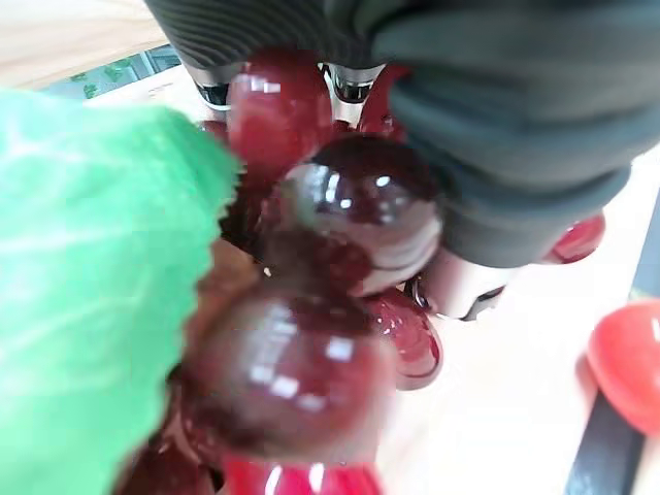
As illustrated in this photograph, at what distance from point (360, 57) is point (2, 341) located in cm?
7.5

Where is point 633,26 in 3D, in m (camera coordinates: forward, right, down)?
(0.039, 0.036, -0.029)

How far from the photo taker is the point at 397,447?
8.6cm

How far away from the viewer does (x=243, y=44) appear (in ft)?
0.227

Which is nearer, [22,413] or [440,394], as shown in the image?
[22,413]

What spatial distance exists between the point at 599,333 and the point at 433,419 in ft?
0.159

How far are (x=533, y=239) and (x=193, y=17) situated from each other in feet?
0.265

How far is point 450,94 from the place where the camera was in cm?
4.9

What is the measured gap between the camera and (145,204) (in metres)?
0.046

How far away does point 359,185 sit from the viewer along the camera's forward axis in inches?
2.21

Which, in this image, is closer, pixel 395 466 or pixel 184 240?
pixel 184 240

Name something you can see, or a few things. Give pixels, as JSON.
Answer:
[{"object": "red grapes", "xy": [340, 221]}]

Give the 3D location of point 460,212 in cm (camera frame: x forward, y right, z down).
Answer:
(6.1, 2.3, -1.0)

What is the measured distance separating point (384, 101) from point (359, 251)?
0.036 m

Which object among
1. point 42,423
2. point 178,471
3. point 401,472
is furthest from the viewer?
point 401,472

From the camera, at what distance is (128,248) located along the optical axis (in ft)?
0.140

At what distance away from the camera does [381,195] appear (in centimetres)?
5.6

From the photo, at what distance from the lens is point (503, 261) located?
0.224ft
